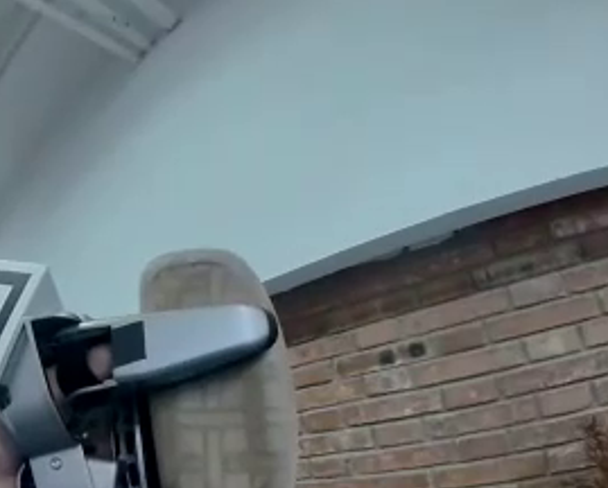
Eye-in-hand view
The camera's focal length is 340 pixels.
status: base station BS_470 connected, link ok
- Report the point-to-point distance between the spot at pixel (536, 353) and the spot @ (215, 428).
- 27.0 inches.
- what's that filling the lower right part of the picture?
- it's a brick wall.
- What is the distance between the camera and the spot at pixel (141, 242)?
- 44.3 inches.
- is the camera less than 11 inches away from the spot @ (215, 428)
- Yes.
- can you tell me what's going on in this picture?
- a tilted view shows part of a silver gripper and a rounded, see-through beige piece in front of a brick wall, with a big pale smooth surface above.
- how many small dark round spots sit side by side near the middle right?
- there are two dark spots.
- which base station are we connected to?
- BS_470
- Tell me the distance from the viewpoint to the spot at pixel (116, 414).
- 5.9 inches.
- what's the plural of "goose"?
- the plural of goose is geese.
